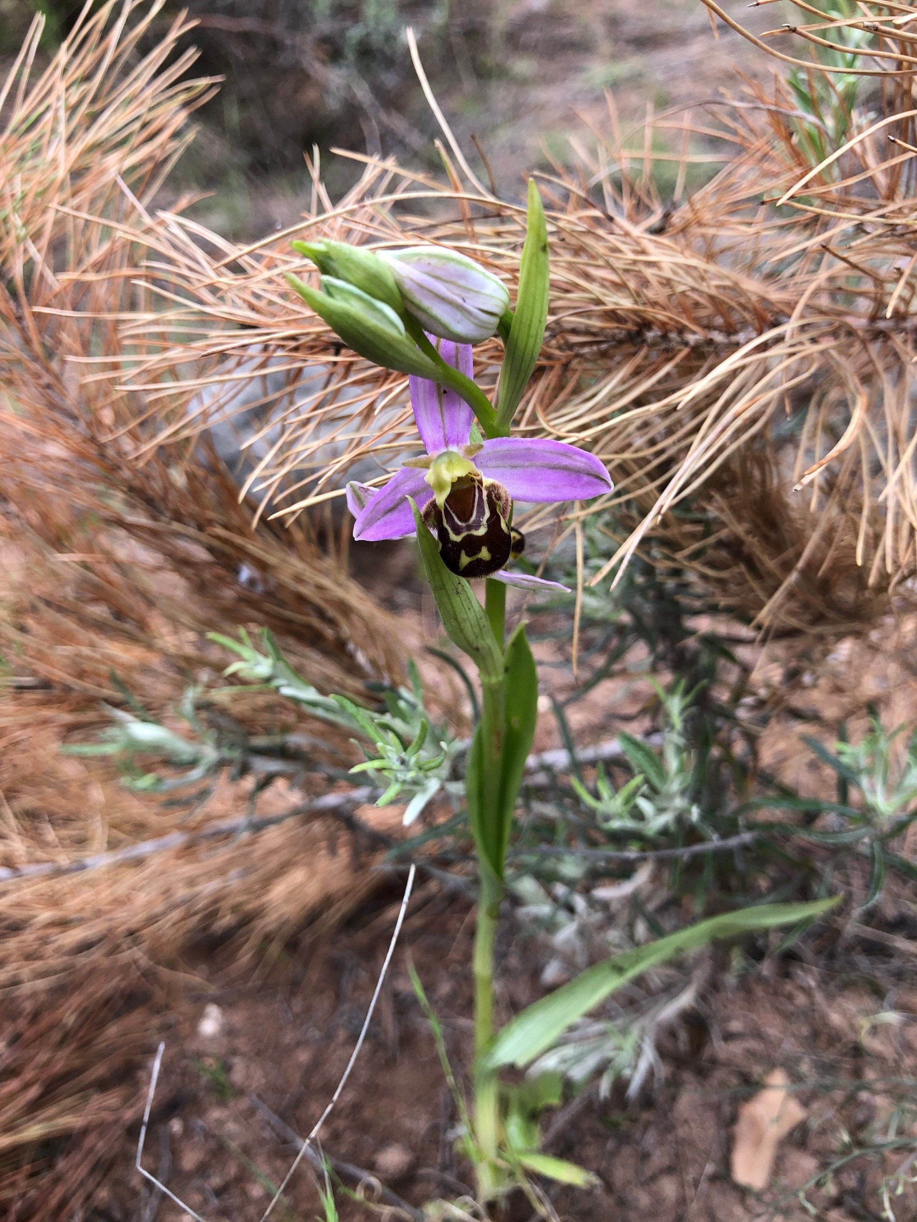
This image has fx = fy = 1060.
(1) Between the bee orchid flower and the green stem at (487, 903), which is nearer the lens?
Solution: bee orchid flower
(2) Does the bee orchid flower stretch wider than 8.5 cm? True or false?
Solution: False.
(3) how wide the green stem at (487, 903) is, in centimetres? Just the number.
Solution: 0.3
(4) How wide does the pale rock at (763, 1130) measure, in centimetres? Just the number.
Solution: 1.0
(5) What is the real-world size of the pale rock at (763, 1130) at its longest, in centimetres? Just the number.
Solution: 2.4
